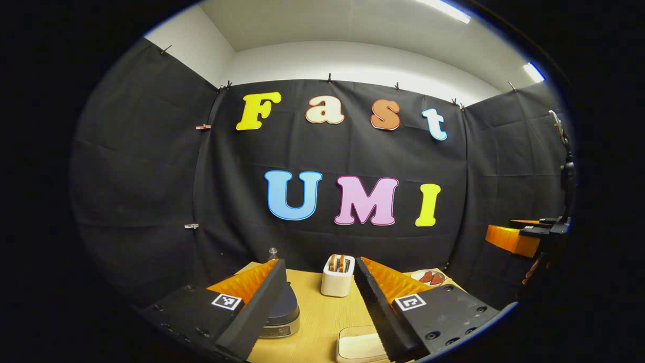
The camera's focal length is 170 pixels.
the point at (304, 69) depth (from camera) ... 108 centimetres
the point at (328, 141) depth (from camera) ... 99 centimetres
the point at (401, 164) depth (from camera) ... 93 centimetres
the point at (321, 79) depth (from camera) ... 104 centimetres
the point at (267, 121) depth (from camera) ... 104 centimetres
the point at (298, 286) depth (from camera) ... 69 centimetres
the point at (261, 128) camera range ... 104 centimetres
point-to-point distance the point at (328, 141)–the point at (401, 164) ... 46 centimetres
